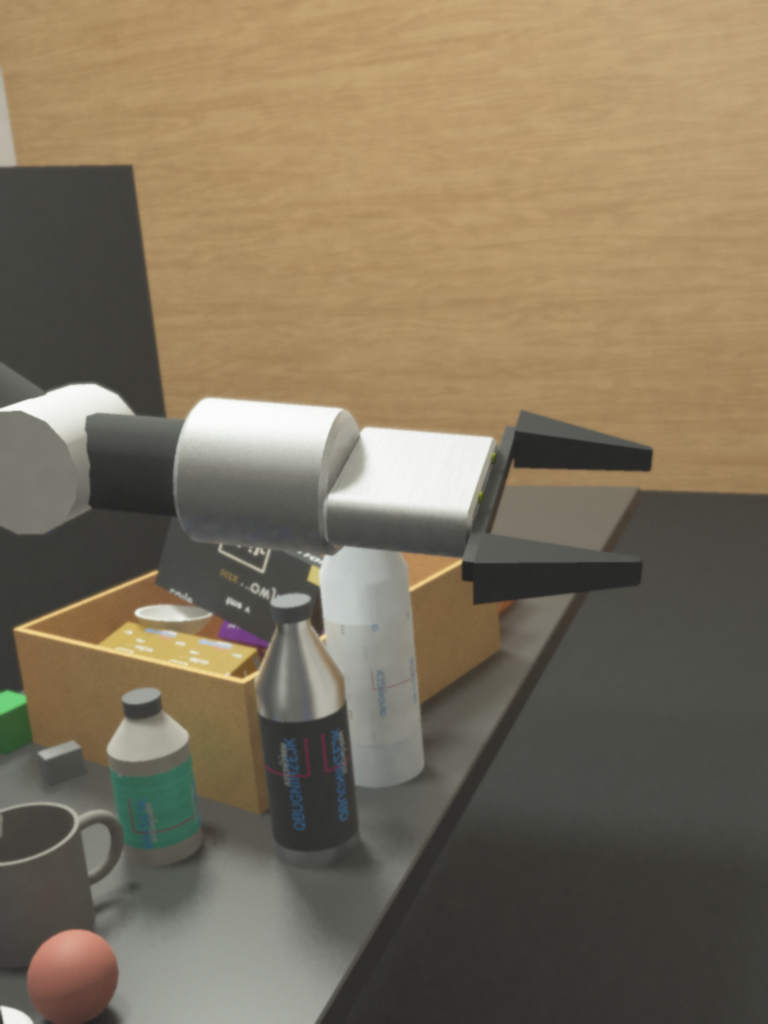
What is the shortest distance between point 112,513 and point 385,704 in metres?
1.16

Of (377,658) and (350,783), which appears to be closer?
(350,783)

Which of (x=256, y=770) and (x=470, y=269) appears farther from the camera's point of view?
(x=470, y=269)

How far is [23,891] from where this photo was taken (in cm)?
80.0

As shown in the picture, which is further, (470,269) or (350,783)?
(470,269)

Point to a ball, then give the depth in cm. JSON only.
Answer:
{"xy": [72, 977], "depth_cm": 72.6}

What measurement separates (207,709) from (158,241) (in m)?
4.44

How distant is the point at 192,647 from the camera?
1.10m

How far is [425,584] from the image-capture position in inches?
45.78

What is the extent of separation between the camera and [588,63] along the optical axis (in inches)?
163.46

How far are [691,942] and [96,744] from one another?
115.3 centimetres

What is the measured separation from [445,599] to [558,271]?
11.181 ft

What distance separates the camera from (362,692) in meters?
0.99

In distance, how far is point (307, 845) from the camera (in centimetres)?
89.6

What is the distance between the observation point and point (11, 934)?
2.647ft

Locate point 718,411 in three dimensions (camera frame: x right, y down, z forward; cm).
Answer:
(122.1, -36.7, 428.5)

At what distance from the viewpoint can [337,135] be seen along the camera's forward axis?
4639mm

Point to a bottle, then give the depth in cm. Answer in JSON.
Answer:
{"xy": [306, 743], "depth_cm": 87.4}

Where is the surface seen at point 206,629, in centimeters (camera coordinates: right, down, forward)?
(-20.2, 13.4, 134.0)
